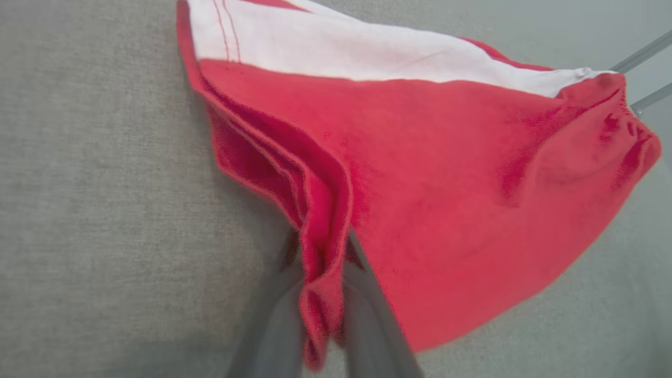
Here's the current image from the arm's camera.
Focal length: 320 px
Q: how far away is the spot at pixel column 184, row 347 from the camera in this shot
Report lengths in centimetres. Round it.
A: 10 centimetres
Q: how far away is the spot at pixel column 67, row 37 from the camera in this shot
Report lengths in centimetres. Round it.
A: 12 centimetres
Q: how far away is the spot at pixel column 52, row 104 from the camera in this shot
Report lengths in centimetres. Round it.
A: 11 centimetres
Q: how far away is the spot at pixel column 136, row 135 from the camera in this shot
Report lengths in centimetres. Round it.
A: 12 centimetres
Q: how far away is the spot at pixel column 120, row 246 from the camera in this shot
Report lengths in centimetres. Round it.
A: 10 centimetres
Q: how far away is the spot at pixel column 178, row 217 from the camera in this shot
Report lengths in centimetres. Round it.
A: 11 centimetres
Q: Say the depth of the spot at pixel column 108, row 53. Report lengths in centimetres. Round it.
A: 12 centimetres
